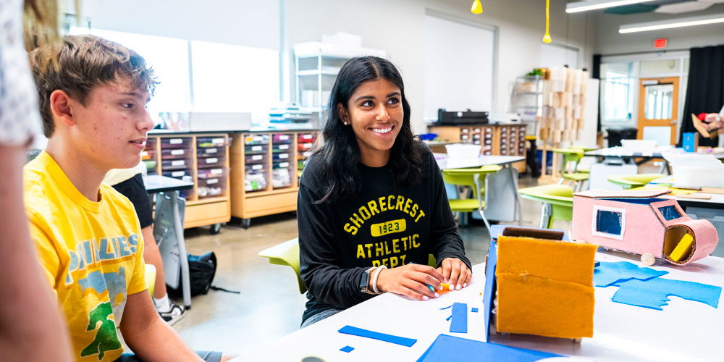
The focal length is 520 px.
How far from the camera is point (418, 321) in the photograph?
42.5 inches

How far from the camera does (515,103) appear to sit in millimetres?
10289

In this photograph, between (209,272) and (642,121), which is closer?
(209,272)

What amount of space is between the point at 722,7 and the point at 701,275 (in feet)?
40.0

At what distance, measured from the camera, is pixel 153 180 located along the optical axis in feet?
10.8

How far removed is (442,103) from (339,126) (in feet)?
24.4

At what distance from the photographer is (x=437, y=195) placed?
1.75 metres

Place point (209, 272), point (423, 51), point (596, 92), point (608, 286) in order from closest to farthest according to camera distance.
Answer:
1. point (608, 286)
2. point (209, 272)
3. point (423, 51)
4. point (596, 92)

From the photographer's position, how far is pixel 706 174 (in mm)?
2539

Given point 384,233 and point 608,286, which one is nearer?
point 608,286

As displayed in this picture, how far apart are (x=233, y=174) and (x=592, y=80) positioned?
8.16 m

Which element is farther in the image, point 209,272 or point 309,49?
point 309,49

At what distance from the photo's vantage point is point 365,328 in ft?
3.40

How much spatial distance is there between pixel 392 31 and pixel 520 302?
6.91 metres

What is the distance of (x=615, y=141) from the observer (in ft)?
39.1

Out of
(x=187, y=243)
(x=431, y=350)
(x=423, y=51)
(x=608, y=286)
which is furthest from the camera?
(x=423, y=51)

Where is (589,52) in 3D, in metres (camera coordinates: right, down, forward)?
(5.56, -3.14, 12.67)

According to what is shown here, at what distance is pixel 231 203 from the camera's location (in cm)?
545

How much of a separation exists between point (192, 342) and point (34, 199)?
184cm

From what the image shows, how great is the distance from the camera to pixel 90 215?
3.50 feet

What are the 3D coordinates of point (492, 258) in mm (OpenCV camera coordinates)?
(278, 165, 1103)

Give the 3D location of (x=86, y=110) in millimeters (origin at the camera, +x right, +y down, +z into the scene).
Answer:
(-539, -138, 1014)

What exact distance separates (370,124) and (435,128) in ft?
21.9
